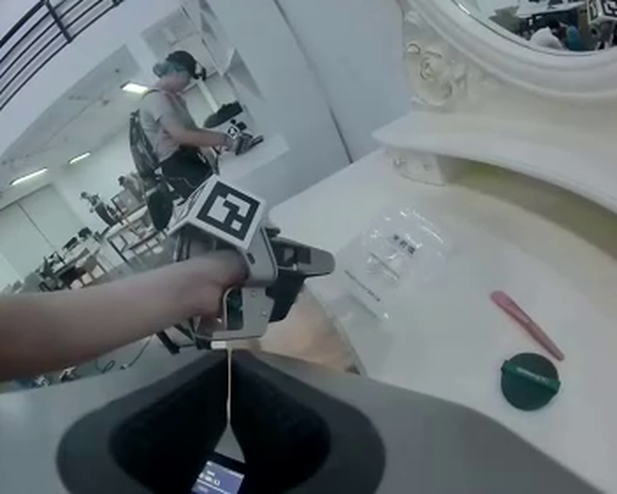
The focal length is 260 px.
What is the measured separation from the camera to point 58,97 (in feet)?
6.631

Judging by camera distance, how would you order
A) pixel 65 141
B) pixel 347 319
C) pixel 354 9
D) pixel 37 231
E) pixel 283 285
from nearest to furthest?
pixel 283 285, pixel 347 319, pixel 354 9, pixel 65 141, pixel 37 231

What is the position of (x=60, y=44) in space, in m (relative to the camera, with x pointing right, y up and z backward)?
(-2.862, 2.502, -1.763)

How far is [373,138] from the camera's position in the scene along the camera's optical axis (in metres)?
0.582

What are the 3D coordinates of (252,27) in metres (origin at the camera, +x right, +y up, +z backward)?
(-0.179, 0.899, -0.869)

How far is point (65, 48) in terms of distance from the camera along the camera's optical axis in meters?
1.777

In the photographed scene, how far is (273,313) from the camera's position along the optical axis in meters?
0.310

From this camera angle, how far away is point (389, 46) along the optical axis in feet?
1.821

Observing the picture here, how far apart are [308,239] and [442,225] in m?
0.241

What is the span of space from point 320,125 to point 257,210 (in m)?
1.034

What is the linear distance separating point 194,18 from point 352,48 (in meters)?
1.258

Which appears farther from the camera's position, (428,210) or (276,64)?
(276,64)

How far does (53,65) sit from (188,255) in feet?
12.878

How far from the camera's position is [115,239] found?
320.6 centimetres

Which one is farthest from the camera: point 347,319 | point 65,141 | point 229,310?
point 65,141

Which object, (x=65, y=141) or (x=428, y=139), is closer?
(x=428, y=139)

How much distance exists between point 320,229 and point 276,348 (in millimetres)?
257

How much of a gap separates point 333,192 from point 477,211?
33.0 centimetres

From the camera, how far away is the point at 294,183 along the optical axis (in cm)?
126.0

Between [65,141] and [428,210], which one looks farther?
[65,141]

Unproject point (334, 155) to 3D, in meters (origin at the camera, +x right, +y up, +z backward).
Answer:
(0.137, 0.429, -1.248)

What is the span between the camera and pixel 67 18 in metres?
1.649

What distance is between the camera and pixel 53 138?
2712mm
